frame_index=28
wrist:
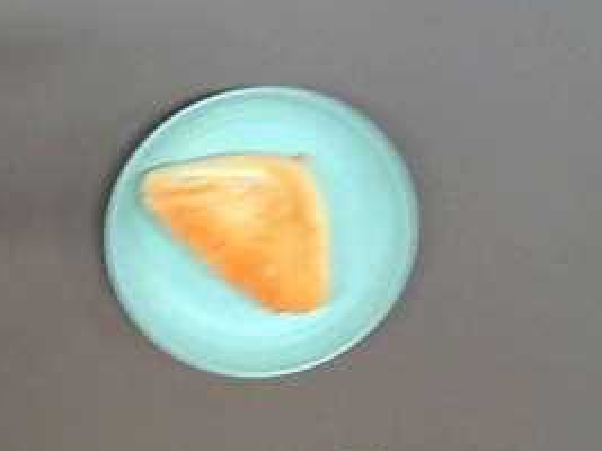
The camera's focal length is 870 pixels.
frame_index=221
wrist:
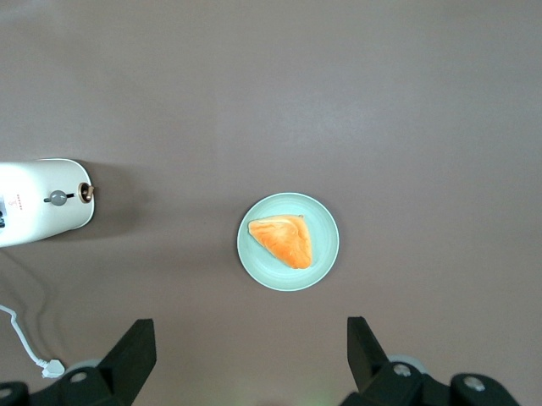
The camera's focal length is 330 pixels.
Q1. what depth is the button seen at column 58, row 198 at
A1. Its depth is about 50.4 centimetres.

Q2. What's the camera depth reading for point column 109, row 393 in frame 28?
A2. I'd estimate 61.7 centimetres.

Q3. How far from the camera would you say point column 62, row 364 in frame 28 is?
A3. 60.4 centimetres from the camera.

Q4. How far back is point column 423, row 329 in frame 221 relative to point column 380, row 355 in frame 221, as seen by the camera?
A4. Just about 59.1 centimetres.

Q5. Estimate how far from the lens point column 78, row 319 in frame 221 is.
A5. Its depth is about 67.8 centimetres.

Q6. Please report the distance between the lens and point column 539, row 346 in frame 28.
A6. Maybe 66.0 centimetres.

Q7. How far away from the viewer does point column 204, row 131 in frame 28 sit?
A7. 55.8 centimetres.

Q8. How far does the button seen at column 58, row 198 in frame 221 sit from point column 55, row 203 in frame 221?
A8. Estimated: 0.9 centimetres.

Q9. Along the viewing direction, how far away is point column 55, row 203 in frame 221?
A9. 50.2 centimetres from the camera.

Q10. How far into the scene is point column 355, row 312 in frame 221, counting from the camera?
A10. 68.9 centimetres.

